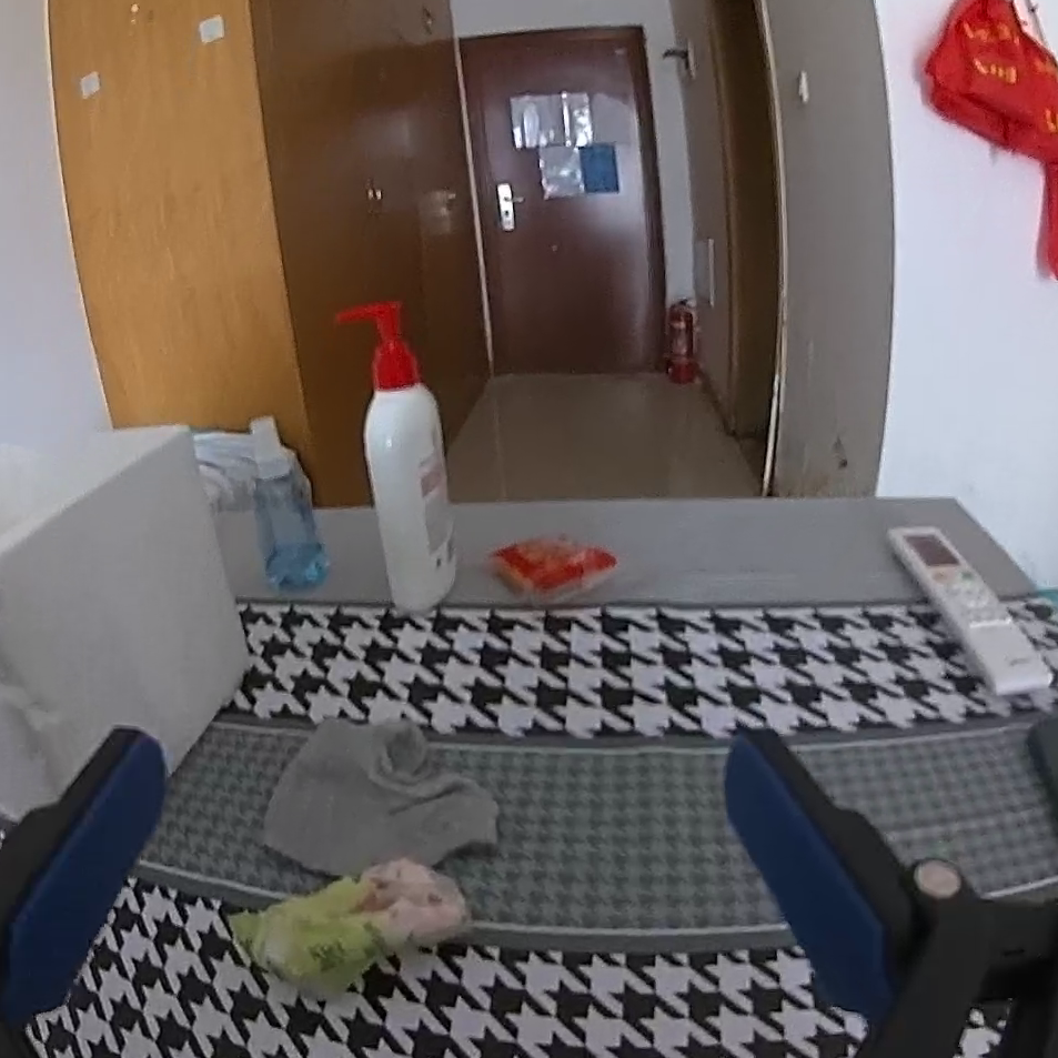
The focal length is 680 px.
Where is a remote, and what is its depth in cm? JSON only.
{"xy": [999, 650], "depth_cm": 29.5}
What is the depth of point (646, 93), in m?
2.954
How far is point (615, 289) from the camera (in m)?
3.519
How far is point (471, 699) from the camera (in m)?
0.367
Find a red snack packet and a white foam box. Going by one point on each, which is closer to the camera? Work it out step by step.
Red snack packet: at (543, 570), depth ≈ 44.0 cm
White foam box: at (50, 600), depth ≈ 25.0 cm
Depths: 25.0 < 44.0
Closer: white foam box
